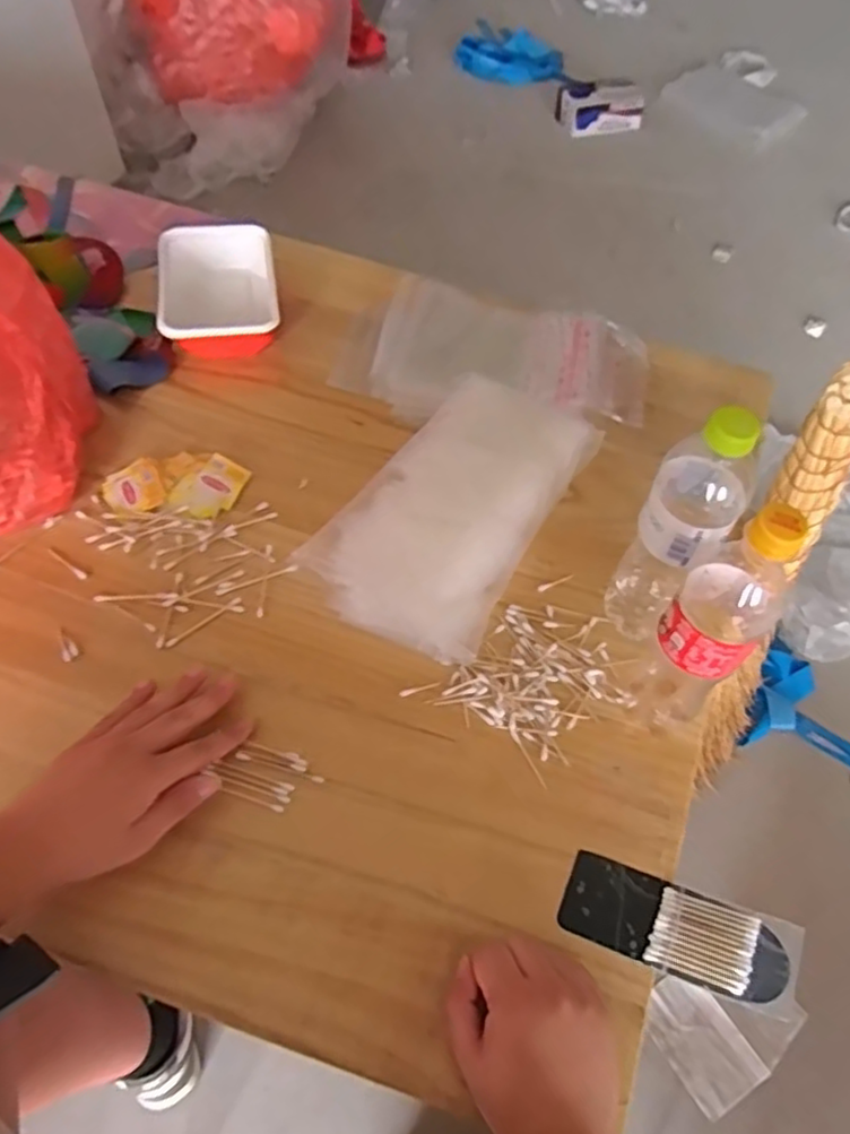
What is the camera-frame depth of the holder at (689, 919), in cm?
53.3
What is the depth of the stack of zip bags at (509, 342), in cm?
77.5
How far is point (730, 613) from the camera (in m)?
0.483
